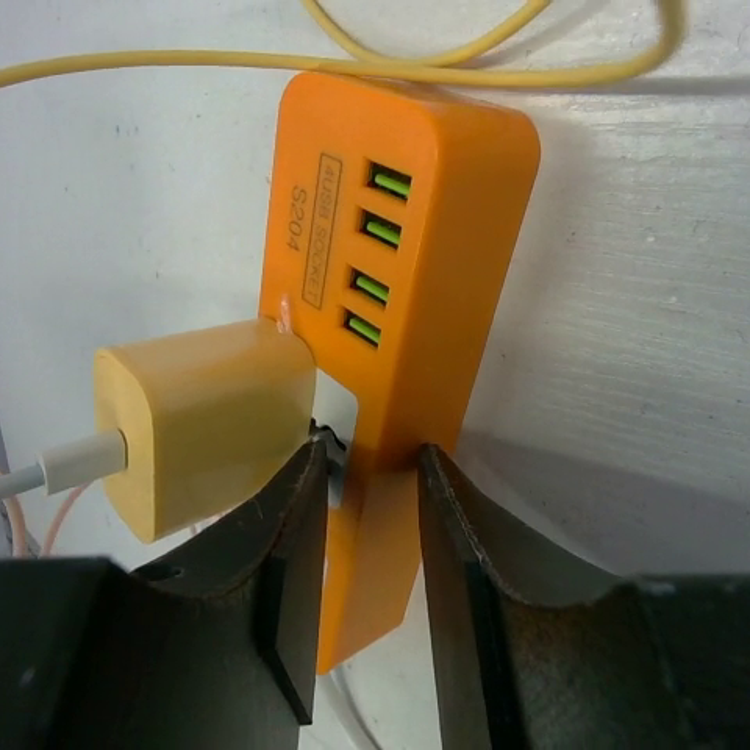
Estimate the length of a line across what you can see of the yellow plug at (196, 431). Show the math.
Real size ≈ 4.2 cm
Edges: (127, 445), (311, 409)
Size in the image = √((311 - 127)² + (445 - 409)²) = 187 px
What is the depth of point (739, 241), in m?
0.102
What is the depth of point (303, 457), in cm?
13.2
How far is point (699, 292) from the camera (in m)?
0.109
